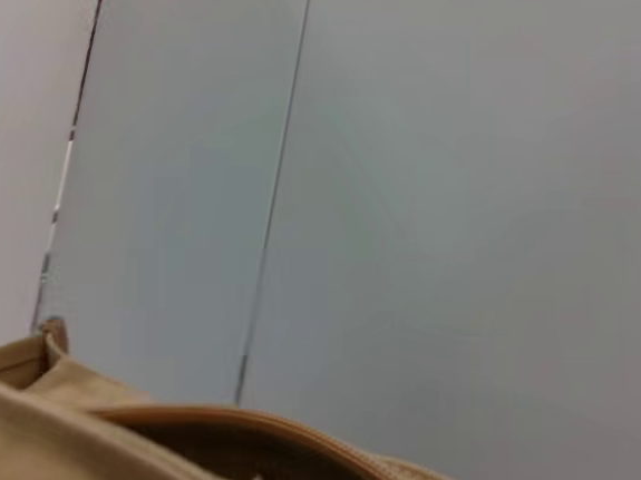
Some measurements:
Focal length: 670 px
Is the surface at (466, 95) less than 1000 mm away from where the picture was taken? Yes
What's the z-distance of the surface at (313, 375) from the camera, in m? Approximately 0.595 m.
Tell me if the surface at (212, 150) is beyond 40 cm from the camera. Yes
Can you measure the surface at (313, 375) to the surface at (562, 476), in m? 0.222 m or so.
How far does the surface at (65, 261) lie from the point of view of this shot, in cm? 88.4 cm.
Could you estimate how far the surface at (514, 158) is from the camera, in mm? The surface at (514, 158) sits about 506 mm away.
